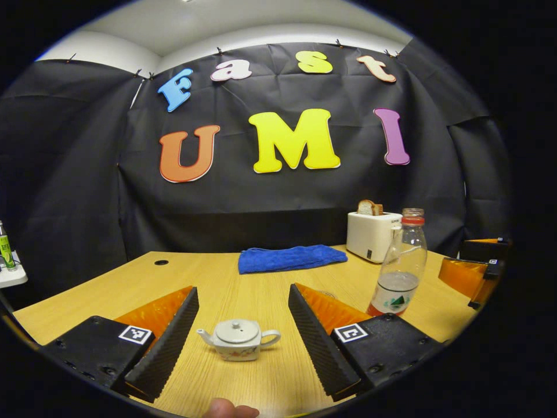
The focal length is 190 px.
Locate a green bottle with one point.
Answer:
(3,251)

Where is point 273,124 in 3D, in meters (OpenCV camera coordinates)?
(-0.007, -0.380, 0.660)

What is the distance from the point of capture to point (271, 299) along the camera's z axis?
1.064ft

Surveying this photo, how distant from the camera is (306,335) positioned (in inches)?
3.63

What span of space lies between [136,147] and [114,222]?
1.423ft

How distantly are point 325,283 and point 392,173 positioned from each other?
1.834 feet

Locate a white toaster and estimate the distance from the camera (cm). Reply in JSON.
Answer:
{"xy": [372, 235], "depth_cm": 47.4}

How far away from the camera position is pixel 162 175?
66.8 cm

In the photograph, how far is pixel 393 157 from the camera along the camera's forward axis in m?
0.60

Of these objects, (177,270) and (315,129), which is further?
(315,129)

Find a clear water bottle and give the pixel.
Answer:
(398, 267)

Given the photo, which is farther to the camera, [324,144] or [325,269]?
[324,144]

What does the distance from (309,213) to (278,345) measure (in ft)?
1.68

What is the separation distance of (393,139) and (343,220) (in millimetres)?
445

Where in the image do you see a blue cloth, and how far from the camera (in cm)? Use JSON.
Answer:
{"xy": [291, 258], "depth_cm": 50.8}

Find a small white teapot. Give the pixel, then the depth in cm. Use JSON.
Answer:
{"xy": [238, 339], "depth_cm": 13.2}

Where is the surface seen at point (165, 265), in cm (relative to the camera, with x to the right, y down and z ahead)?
(-35.1, 20.5, 47.6)

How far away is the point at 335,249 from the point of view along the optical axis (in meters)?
0.58

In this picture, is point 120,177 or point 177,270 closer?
point 177,270

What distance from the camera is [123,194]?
639mm

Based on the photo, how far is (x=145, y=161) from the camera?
663 millimetres

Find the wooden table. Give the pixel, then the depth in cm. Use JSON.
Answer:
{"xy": [236, 284], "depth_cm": 38.6}

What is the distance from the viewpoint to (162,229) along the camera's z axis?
661 mm
